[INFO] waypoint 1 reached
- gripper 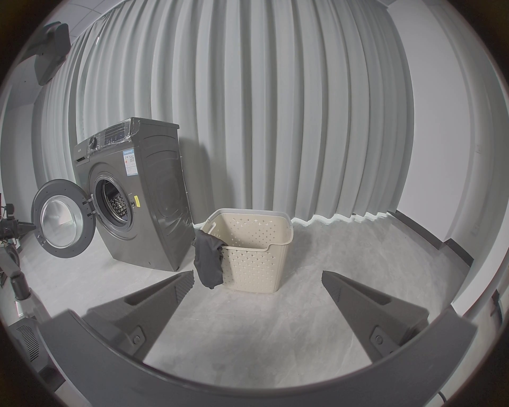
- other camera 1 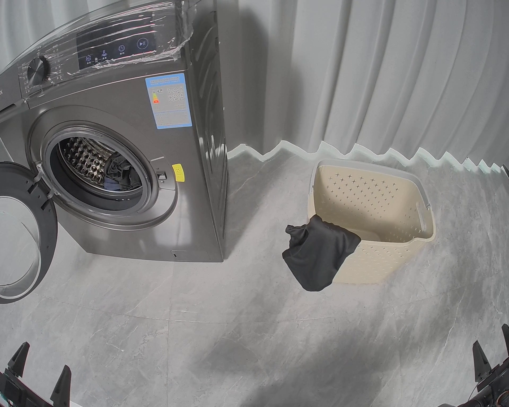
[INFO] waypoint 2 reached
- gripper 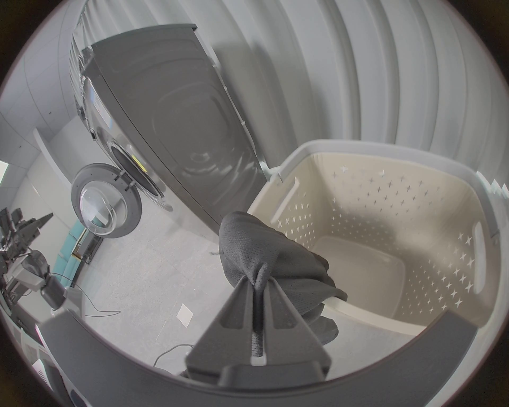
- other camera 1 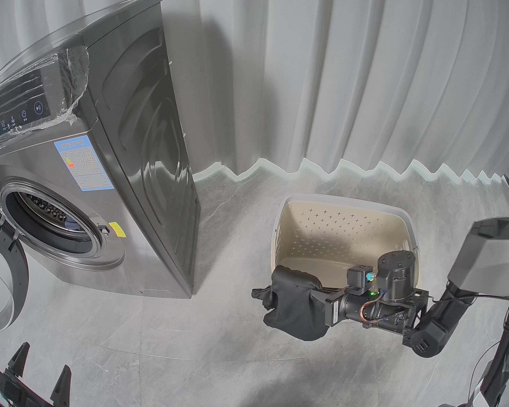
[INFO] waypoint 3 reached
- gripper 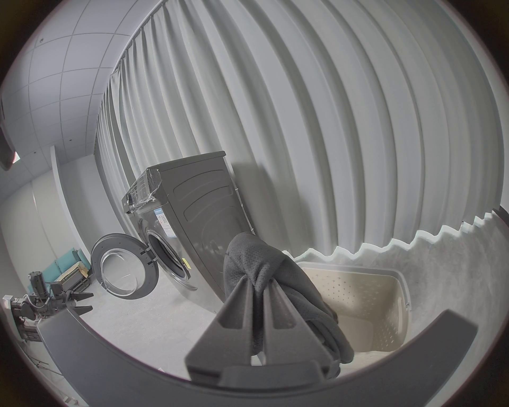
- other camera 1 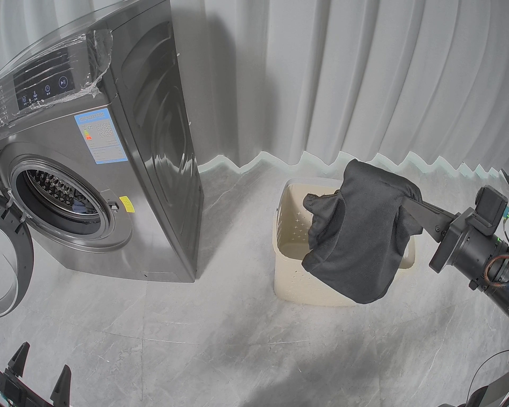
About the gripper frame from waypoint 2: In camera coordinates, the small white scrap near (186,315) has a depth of 455 millimetres.
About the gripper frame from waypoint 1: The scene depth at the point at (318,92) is 802 millimetres.
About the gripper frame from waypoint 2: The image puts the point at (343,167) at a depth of 259 millimetres.
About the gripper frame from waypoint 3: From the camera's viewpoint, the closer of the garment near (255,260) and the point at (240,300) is the point at (240,300).
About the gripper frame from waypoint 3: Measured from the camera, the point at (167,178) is 409 millimetres away.
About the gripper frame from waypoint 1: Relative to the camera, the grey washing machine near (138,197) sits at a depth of 510 millimetres.
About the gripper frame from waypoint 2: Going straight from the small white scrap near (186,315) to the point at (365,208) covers 770 millimetres.
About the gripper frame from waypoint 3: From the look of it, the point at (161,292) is 990 millimetres from the camera.
